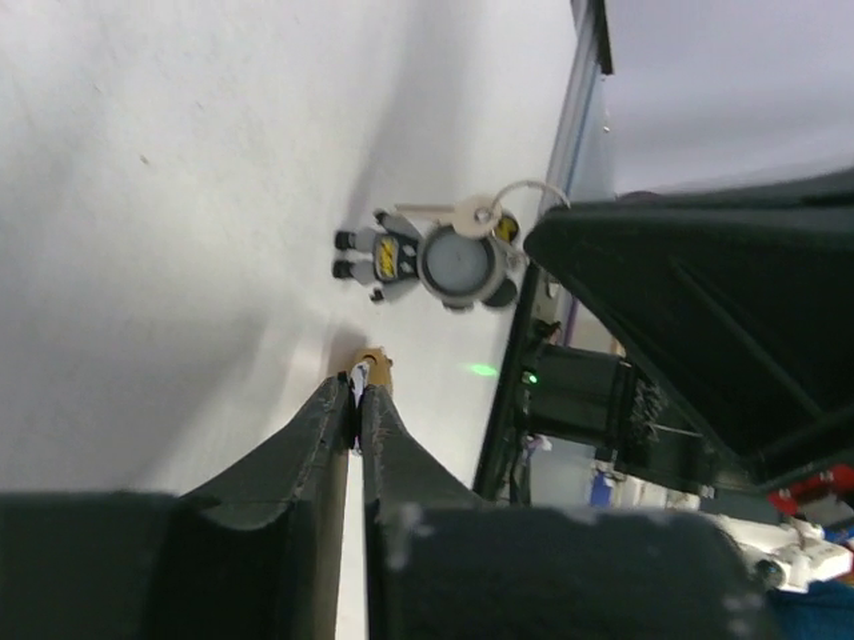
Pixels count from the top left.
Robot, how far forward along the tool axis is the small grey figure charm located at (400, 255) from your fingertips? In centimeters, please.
5 cm
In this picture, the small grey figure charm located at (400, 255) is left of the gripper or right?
right
